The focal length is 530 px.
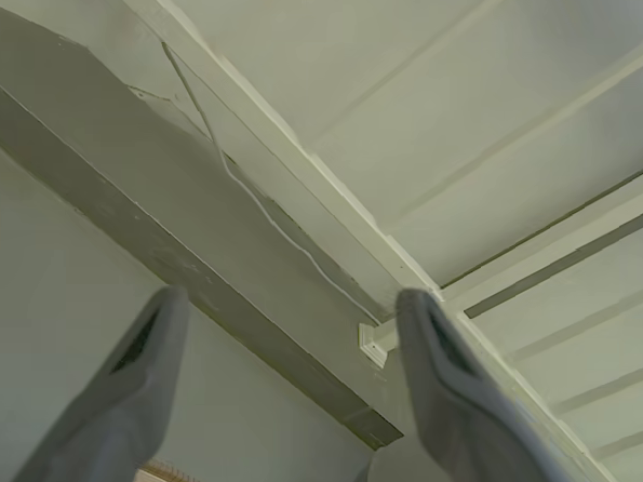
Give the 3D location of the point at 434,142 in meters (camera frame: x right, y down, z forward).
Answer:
(0.185, -0.164, 0.907)

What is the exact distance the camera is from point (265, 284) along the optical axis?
0.86m

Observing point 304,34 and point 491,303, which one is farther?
point 491,303

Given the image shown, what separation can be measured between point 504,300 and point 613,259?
0.729ft

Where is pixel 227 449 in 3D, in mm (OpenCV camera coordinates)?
(-127, 280, 685)

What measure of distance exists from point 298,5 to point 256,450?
2.260 ft

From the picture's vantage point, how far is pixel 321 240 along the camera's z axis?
1.12 metres

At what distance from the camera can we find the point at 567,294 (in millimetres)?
1138

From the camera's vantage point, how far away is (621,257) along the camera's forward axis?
3.568ft

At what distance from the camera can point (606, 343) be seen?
1.05m

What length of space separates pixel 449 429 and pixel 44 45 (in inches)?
33.73

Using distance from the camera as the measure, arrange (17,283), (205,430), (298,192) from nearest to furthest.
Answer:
1. (17,283)
2. (205,430)
3. (298,192)

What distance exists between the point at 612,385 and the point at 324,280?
24.24 inches

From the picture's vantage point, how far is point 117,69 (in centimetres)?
87.6

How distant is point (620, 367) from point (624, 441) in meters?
0.20

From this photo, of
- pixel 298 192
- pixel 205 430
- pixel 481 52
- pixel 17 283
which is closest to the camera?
pixel 17 283

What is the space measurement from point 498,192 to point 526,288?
0.30 m

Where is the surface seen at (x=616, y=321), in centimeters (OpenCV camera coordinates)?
(54.2, 14.9, 100.7)

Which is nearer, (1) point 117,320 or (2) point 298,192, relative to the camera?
(1) point 117,320

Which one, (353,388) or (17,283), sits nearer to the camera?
(17,283)

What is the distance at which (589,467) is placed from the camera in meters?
1.14

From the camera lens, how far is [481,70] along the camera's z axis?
852 mm

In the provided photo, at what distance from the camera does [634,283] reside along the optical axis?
109.1 cm
